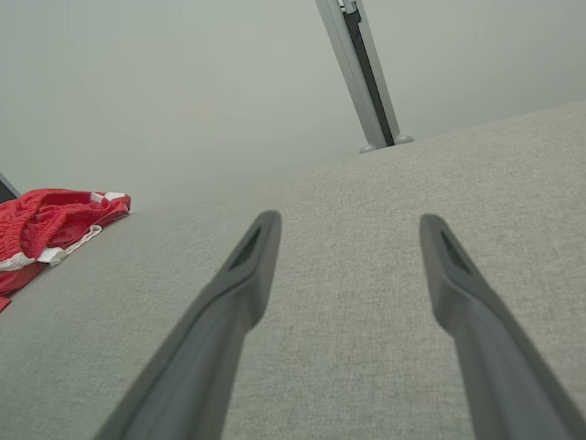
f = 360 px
The point at (224,284) to the point at (385,417), how far, in meters? Just the number.
Answer:
0.131
Estimate depth: the point at (95,65). I need it in meters. Just the number.
Answer:
0.792
Tell me the distance from the camera to the point at (218,255). I need it in meters. Just the number.
Answer:
0.353
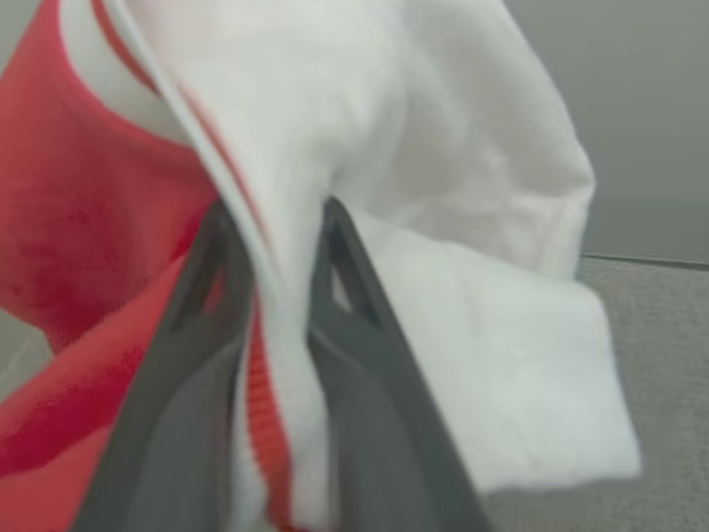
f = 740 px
The point at (679,223) to the point at (592,84), how far, in meters? Just the number.
Answer:
0.147
Estimate depth: the point at (592,84). I need it in meters. Just the number.
Answer:
0.500
Tell me the distance from the camera to the point at (688,152). I need it in meters. Just the number.
Answer:
0.527
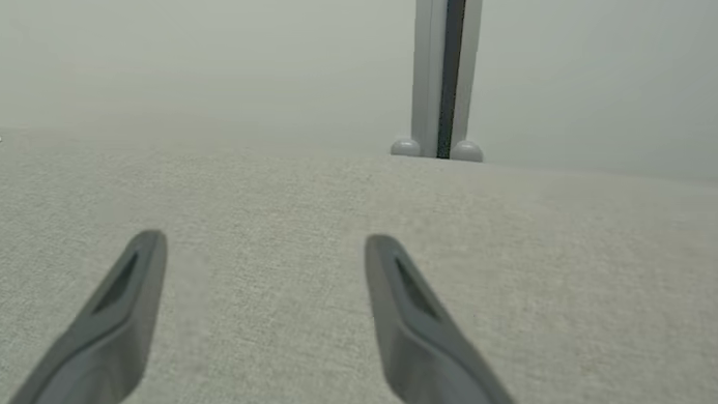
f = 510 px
The point at (454,374) to the point at (205,312), how far, in meters? Just the number.
Answer:
0.192
Estimate depth: the point at (205,312). I need it in meters. Just the number.
Answer:
0.243
Tell me the distance from the camera to the point at (24,38). I need it in meters. Just the number.
Answer:
0.771
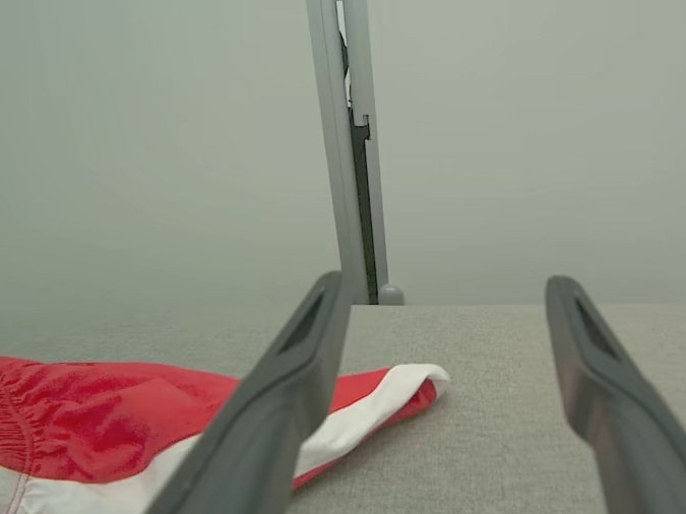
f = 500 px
The point at (4,318) to the point at (73,111), how far, in meters? Just the number.
Answer:
0.349
Estimate depth: the point at (444,162). I need it in meters. Just the number.
Answer:
0.689
Tell me the distance from the camera to the point at (4,318). I need it in meters. Just the number.
Answer:
0.564
